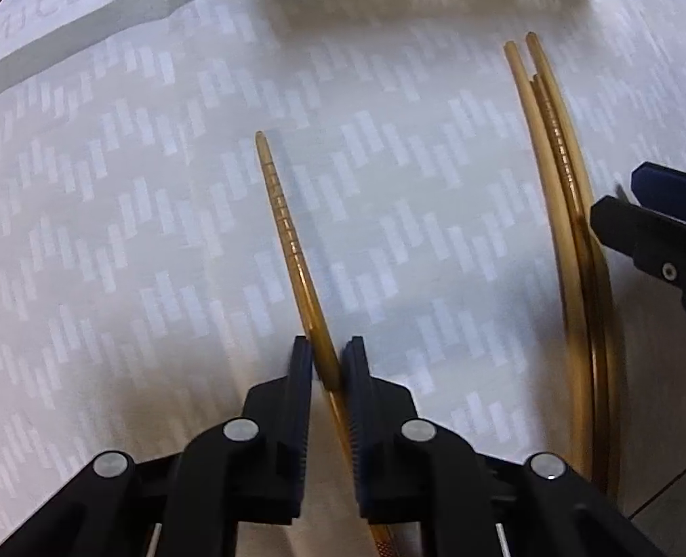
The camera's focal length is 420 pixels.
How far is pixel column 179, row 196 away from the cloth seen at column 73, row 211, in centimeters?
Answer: 4.3 centimeters
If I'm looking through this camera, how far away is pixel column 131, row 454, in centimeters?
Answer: 12.4 centimeters
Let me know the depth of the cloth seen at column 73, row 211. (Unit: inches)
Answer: 5.0 inches
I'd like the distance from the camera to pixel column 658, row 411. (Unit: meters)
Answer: 0.141 meters
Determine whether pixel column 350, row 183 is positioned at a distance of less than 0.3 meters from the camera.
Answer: yep
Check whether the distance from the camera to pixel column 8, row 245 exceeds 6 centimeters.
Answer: yep
